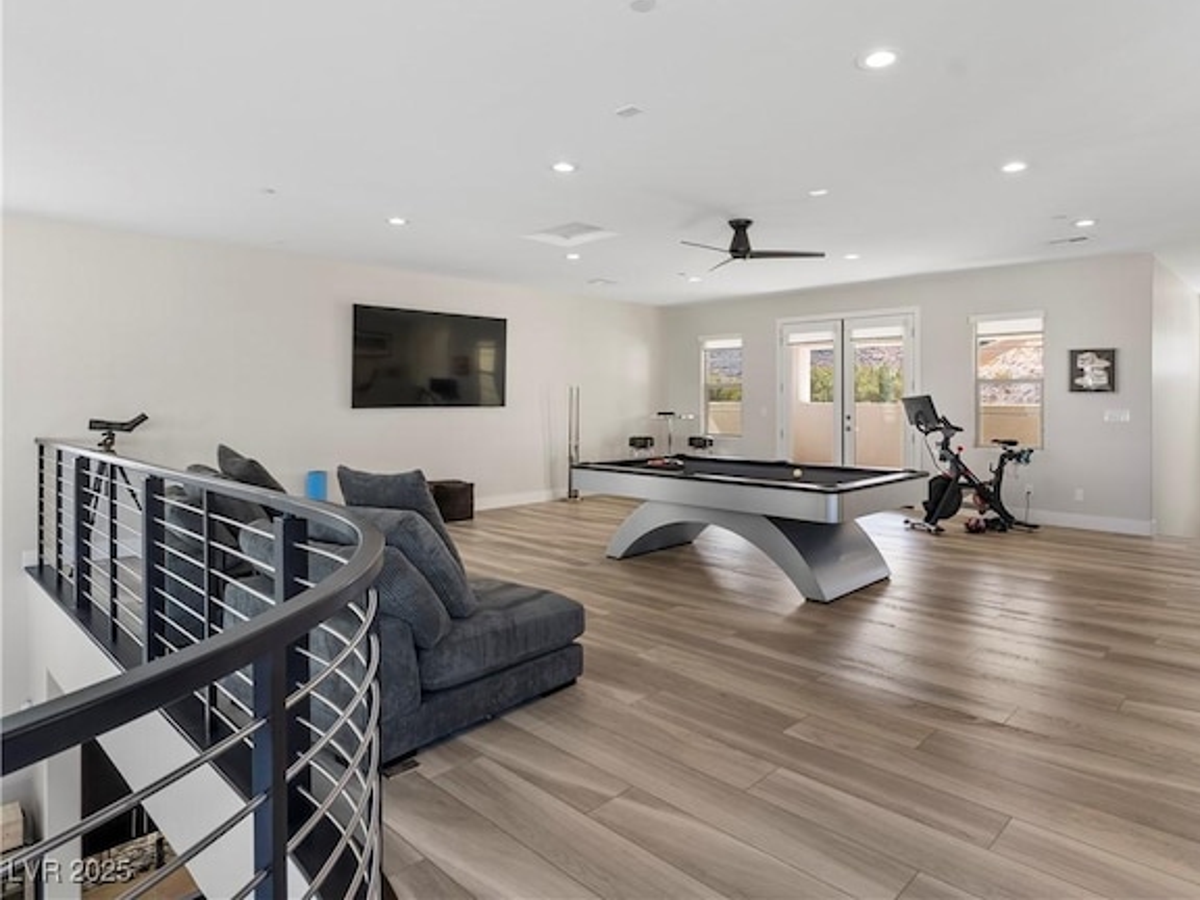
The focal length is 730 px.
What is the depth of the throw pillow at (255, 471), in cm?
412.1
